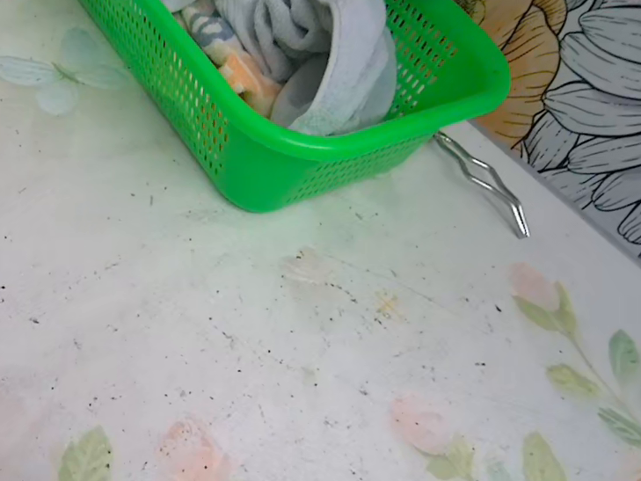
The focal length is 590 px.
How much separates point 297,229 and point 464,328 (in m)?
0.141

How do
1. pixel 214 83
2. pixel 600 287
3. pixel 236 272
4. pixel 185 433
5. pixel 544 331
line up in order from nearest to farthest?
pixel 185 433
pixel 214 83
pixel 236 272
pixel 544 331
pixel 600 287

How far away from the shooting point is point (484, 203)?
23.44 inches

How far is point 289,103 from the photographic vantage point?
0.469 meters

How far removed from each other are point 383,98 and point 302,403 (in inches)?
8.85

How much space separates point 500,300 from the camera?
523mm

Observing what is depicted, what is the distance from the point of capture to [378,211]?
0.531m

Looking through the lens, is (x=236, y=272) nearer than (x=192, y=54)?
No

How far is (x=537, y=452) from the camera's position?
0.442m

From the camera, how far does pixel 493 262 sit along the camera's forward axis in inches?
21.61

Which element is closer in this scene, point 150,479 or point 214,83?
point 150,479

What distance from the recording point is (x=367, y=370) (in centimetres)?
42.3

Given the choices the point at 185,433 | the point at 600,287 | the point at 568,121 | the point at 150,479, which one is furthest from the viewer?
the point at 568,121

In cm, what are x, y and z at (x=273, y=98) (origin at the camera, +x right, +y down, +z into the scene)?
(-4.1, -9.9, 47.2)

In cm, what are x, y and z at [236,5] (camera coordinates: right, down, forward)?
(-7.2, -17.3, 50.0)

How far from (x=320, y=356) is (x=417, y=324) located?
8.9cm

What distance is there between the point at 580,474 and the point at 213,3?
1.384 feet

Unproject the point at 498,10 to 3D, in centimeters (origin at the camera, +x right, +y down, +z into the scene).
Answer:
(16.4, -21.2, 71.4)

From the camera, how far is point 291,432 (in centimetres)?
36.6

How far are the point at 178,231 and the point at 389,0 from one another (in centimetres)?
29.2

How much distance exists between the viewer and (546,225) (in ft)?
2.005

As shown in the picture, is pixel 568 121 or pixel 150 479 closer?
pixel 150 479

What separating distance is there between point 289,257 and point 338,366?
88 millimetres
